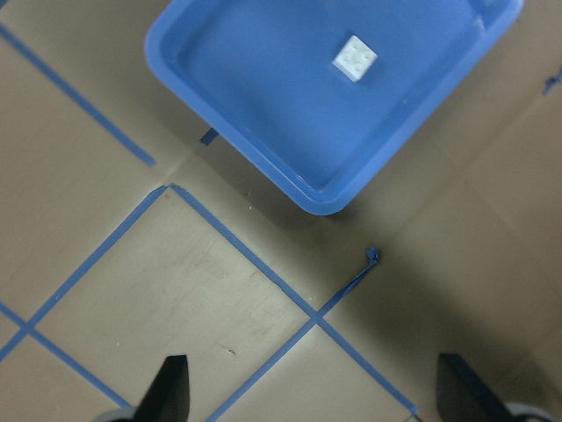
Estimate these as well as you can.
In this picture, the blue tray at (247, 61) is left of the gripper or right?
left

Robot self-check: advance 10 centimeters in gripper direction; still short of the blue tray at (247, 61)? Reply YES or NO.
YES

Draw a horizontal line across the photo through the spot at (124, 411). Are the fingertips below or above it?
above

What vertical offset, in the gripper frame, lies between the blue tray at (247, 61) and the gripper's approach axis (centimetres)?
up: 18.7

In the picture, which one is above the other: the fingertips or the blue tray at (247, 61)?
the blue tray at (247, 61)

